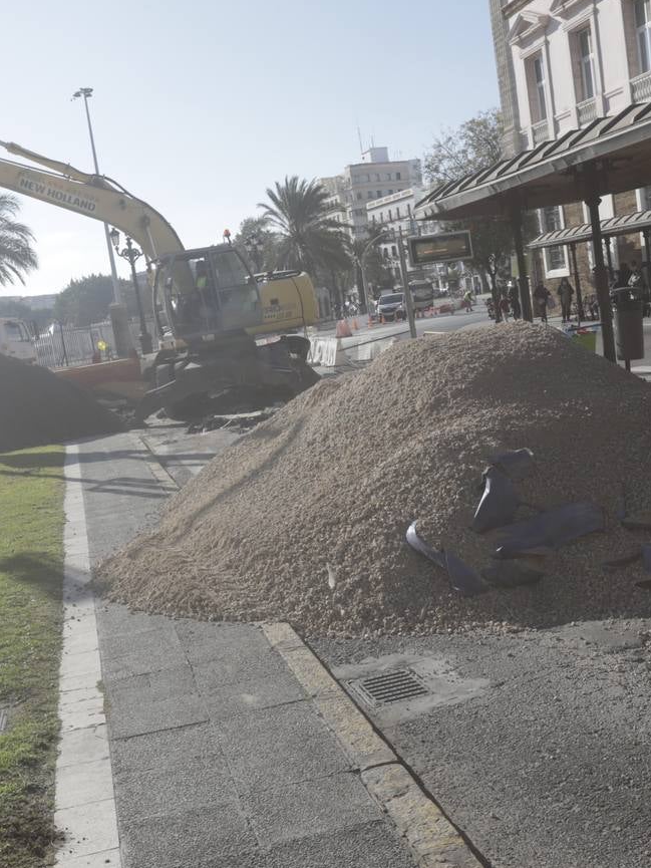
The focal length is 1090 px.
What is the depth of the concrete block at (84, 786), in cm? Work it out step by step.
Opposite edges: (55, 785), (113, 785)
Physical size ~ 23.0 cm
Size in the image = 113 - 55 = 58 px
Distance = focal length * physical size / size in the image = 1090 * 23.0 / 58 = 432.2 cm
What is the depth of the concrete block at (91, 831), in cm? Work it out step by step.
Opposite edges: (58, 829), (117, 817)
Physical size ~ 21.8 cm
Size in the image = sqrt((117 - 58)**2 + (829 - 817)**2) = 60 px
Distance = focal length * physical size / size in the image = 1090 * 21.8 / 60 = 396.0 cm
